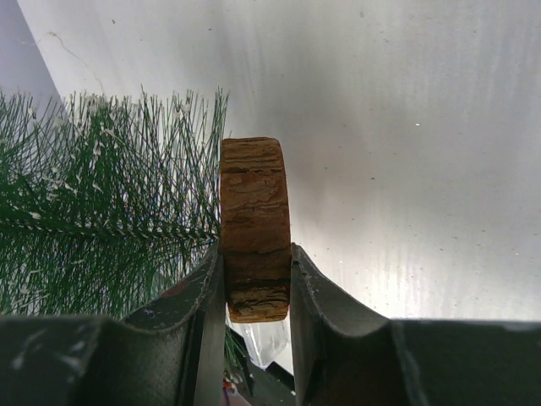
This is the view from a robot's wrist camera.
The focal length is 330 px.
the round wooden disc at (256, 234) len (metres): 0.08
